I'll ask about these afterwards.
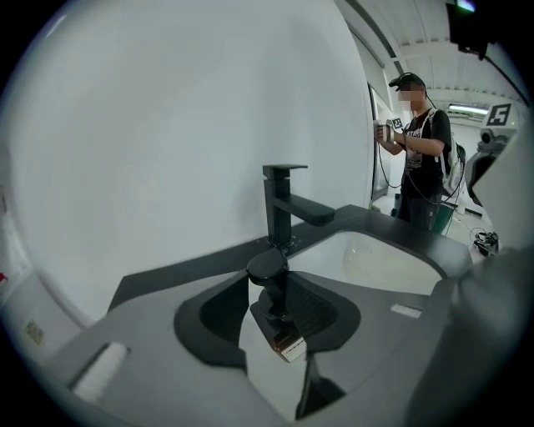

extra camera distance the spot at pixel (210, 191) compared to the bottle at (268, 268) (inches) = 6
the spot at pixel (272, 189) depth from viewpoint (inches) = 9
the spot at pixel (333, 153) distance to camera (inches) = 15
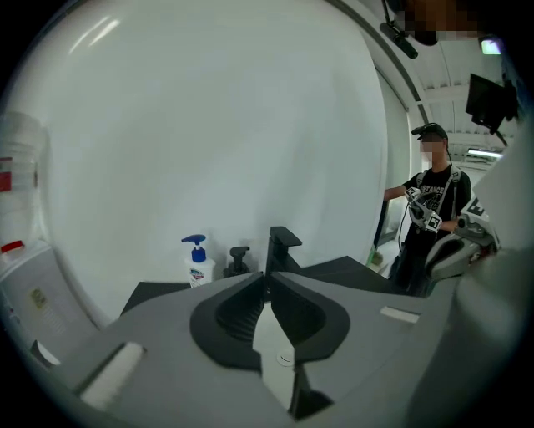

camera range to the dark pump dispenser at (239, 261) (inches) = 10
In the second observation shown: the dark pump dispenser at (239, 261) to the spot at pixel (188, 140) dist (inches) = 11
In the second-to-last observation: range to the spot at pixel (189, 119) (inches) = 7
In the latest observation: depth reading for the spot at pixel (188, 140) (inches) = 9
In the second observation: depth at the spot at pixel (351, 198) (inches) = 18
